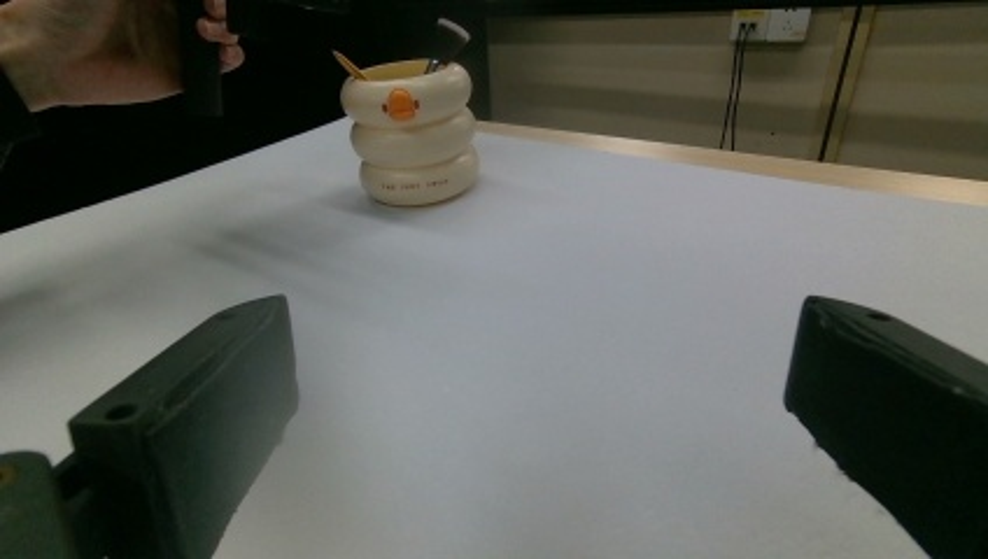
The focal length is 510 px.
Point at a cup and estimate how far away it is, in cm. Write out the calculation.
Pixel: (408, 133)
Opposite edges: (351, 132), (474, 123)
Span in the image = √((474 - 351)² + (132 - 123)²) = 123 px
Real span ≈ 9.7 cm
Distance = focal length · real span / span in the image = 510 · 9.7 / 123 = 40.2 cm
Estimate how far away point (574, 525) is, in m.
0.174
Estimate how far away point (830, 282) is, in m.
0.273
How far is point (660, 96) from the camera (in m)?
1.461
